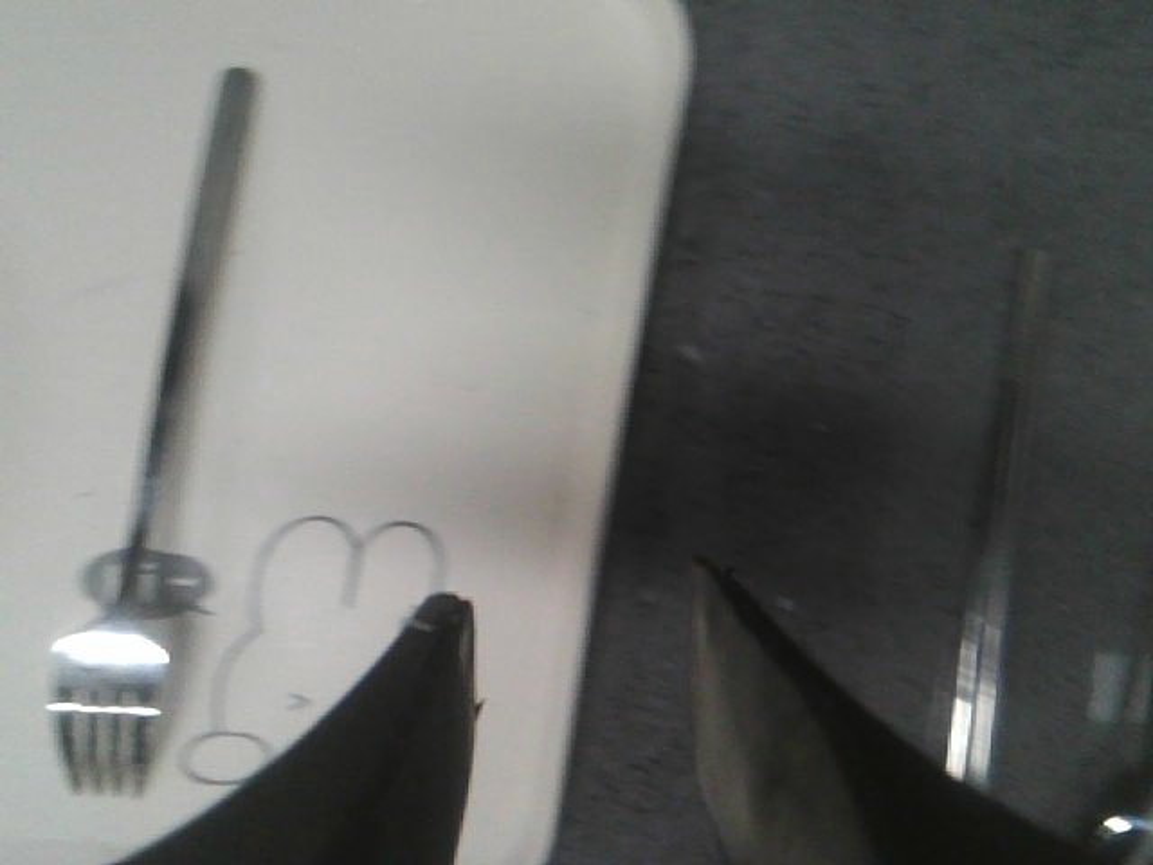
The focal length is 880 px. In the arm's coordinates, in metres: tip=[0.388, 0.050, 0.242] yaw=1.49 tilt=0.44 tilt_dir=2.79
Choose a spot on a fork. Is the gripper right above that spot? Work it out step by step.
Fork: at (114, 662)
Where the gripper would land: (532, 563)
Gap right in the image ≈ -0.106 m
Gap up in the image ≈ -0.021 m
Image right, in the arm's axes = (cos(yaw), sin(yaw)) = (cos(1.49), sin(1.49)) = (0.081, 0.997)
Image up, in the arm's axes = (-sin(yaw), cos(yaw)) = (-0.997, 0.081)
Move = gap right · image right + gap up · image up = -0.106 · (0.081, 0.997) + (-0.021) · (-0.997, 0.081) = (0.012, -0.107) m
Goal = tip + move = (0.388, 0.050) + (0.012, -0.107) = (0.400, -0.057) m
Length of the move = √(0.012² + (-0.107)²) = 0.108 m
Lined up (within 0.02 m)? 0.108 ≥ 0.02, so no
